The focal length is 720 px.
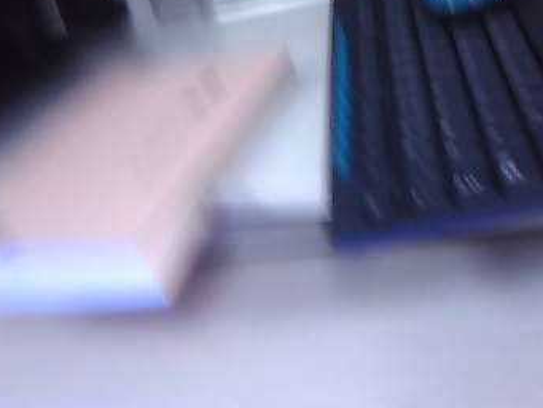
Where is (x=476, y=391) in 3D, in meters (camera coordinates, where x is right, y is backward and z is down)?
(0.088, -0.304, 0.080)

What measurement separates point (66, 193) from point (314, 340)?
0.542 ft

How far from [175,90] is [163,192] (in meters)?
0.134

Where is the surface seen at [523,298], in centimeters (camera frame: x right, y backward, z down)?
(12.0, -33.8, 4.5)

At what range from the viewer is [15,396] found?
1.355 ft

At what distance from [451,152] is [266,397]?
0.144 m

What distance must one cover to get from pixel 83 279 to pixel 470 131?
20.0 centimetres

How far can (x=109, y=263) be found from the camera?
35.3 cm

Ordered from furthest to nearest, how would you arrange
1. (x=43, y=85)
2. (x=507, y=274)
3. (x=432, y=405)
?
(x=43, y=85) → (x=507, y=274) → (x=432, y=405)

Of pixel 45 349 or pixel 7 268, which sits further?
pixel 45 349

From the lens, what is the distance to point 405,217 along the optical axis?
29.9cm

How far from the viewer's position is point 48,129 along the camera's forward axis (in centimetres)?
51.3

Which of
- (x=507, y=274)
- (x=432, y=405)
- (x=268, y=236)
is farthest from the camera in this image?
(x=268, y=236)

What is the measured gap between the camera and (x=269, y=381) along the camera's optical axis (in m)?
0.352

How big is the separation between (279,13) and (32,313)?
318 mm

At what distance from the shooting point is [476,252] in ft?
1.235

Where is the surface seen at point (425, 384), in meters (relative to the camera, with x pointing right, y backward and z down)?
(0.068, -0.316, 0.080)

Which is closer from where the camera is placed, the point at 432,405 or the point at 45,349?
the point at 432,405

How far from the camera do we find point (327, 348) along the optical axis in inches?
14.04

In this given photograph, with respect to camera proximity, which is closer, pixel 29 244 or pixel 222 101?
pixel 29 244

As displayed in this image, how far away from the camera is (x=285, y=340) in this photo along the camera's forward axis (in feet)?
1.218

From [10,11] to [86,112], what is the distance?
0.464 ft

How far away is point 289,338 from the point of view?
372 millimetres
